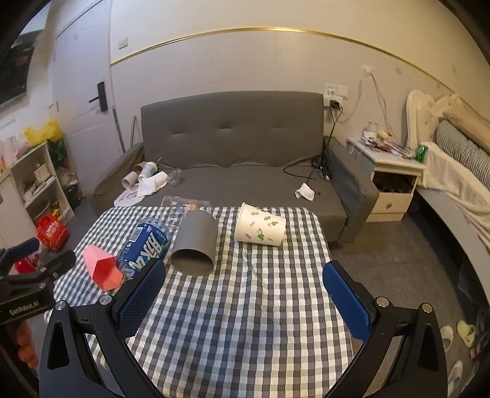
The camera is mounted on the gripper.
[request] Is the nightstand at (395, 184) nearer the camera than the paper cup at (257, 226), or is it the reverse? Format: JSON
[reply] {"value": "paper cup"}
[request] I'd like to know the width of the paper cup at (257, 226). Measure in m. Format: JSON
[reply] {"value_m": 0.056}
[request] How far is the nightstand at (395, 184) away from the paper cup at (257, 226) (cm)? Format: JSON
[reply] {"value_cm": 128.3}
